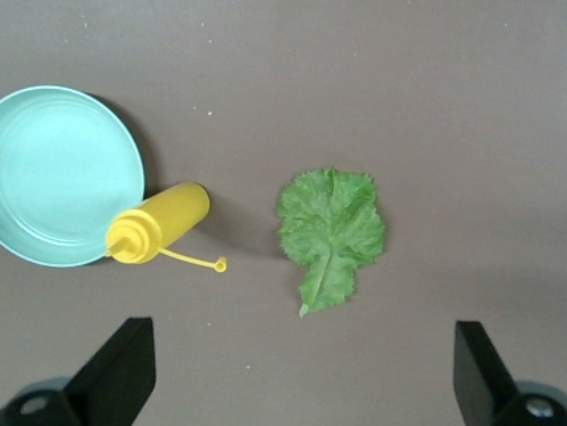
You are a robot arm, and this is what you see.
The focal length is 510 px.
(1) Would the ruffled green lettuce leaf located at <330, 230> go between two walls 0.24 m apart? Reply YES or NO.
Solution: YES
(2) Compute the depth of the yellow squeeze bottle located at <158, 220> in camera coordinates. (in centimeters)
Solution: The yellow squeeze bottle located at <158, 220> sits about 44 cm away.
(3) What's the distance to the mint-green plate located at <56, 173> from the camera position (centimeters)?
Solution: The mint-green plate located at <56, 173> sits about 57 cm away.
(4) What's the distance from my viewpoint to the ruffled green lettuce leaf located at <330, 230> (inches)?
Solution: The ruffled green lettuce leaf located at <330, 230> sits about 22 in away.
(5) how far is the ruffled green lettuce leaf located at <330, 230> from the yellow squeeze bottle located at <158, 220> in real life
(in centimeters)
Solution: Close to 19 cm.
